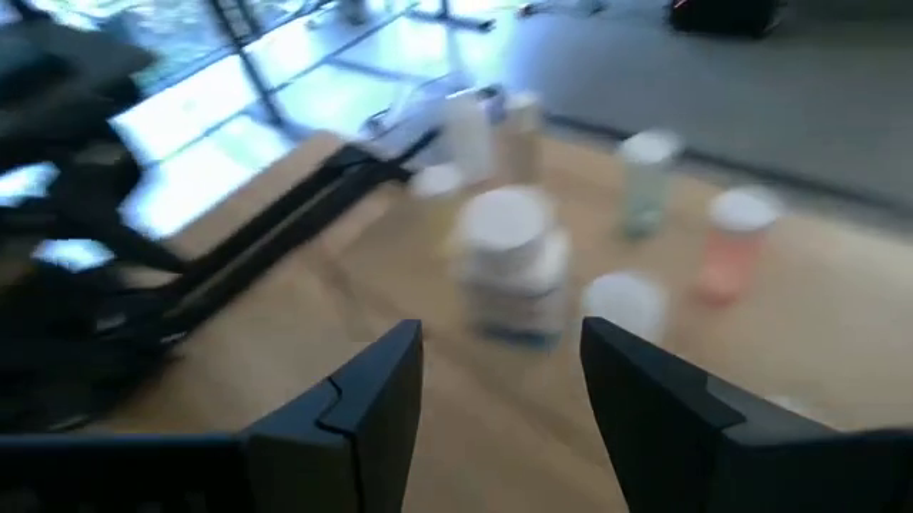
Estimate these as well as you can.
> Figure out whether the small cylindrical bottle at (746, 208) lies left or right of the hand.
right
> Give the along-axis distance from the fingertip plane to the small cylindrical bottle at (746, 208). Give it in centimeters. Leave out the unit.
11.2
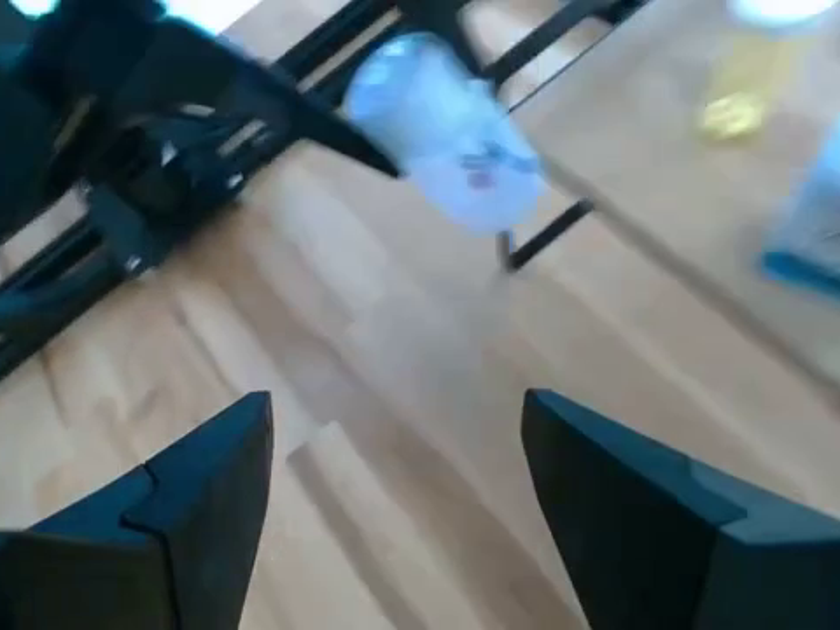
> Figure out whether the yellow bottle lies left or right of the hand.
right
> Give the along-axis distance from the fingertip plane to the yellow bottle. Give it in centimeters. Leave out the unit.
10.7
